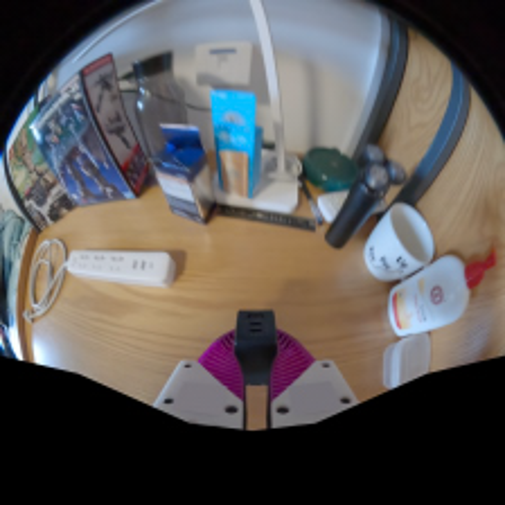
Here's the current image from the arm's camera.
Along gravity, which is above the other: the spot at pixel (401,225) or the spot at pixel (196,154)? spot at pixel (196,154)
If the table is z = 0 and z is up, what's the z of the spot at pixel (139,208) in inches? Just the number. 0.0
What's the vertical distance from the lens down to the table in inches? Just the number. 9.8
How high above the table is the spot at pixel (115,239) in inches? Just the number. 0.0
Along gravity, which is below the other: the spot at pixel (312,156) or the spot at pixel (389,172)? spot at pixel (312,156)
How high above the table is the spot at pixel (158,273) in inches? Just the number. 1.1
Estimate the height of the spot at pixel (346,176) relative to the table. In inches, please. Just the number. 1.4
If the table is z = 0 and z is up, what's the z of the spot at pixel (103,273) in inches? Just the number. 1.0
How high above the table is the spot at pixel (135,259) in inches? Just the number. 1.0
